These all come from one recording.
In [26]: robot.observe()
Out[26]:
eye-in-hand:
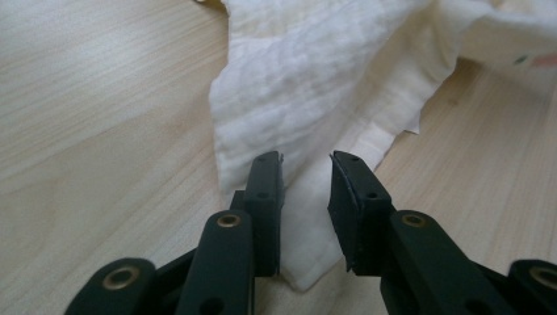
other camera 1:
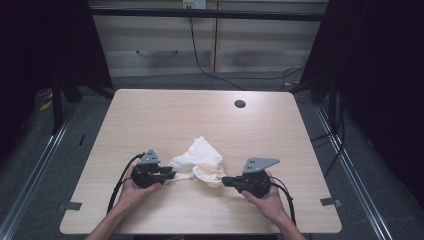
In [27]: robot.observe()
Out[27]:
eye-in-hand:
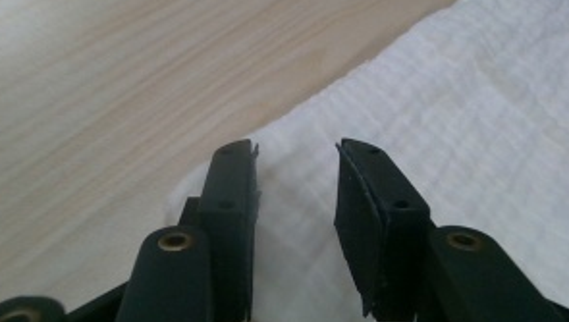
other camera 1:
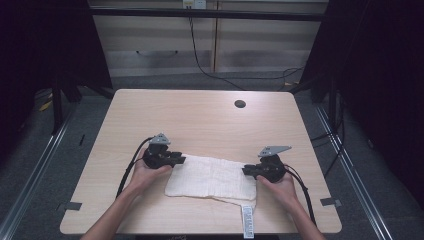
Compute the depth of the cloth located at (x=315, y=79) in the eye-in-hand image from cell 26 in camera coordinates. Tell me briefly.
Roughly 131 millimeters.

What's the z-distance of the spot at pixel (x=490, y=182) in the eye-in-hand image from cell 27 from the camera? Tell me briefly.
153 millimeters from the camera.

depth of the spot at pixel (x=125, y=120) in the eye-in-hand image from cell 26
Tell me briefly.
Depth: 131 millimeters.

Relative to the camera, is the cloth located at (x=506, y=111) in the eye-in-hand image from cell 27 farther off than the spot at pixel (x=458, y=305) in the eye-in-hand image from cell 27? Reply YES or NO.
YES

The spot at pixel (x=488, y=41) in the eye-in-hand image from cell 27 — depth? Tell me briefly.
Looks like 186 millimeters.

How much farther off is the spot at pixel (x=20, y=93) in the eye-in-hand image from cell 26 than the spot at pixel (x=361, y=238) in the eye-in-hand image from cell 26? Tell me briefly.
Approximately 59 millimeters.

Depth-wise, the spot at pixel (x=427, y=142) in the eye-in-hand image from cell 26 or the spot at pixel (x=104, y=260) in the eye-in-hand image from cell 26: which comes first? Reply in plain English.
Going with the spot at pixel (x=104, y=260) in the eye-in-hand image from cell 26.

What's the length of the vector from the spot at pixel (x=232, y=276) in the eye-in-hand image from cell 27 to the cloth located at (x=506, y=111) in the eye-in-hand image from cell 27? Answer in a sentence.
I get 143 millimeters.

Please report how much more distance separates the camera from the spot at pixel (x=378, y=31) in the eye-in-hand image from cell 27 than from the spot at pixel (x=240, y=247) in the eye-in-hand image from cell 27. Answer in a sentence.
The gap is 115 millimeters.

